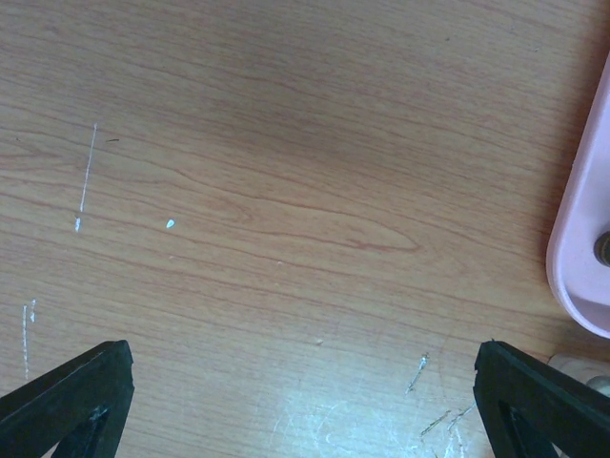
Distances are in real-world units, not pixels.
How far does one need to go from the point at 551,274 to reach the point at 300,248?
10.5cm

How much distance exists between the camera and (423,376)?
0.553 ft

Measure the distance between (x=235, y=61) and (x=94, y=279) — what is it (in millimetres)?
111

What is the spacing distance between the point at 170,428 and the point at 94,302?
0.067 m

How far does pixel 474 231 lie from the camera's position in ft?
0.530

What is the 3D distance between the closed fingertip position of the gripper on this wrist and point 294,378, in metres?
0.080

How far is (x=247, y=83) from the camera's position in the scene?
0.154 meters

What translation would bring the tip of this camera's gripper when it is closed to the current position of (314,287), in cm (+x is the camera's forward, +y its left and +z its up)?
(6.8, -0.5, 1.0)

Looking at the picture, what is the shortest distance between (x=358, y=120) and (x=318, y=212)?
4.2 centimetres

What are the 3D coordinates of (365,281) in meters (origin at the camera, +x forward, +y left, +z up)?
(0.163, -0.028, -0.022)

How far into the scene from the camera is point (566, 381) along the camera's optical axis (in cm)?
6.9

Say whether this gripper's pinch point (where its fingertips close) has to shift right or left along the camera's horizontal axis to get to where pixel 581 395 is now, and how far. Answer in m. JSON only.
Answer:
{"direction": "right", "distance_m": 0.048}

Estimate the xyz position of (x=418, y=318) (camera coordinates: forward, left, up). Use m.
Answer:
(0.166, -0.052, -0.039)

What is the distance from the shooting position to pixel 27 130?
155 mm

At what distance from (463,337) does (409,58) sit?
123mm

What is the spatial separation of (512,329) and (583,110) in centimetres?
9.9

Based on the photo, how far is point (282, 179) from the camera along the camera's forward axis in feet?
0.520

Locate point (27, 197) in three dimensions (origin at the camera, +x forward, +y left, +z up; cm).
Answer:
(15.8, 11.7, 1.5)

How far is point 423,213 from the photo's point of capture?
161mm

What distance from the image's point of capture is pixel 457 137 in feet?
0.516

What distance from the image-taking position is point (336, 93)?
155 millimetres

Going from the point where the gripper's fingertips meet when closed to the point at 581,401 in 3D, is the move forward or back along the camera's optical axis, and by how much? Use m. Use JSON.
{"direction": "back", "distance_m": 0.033}
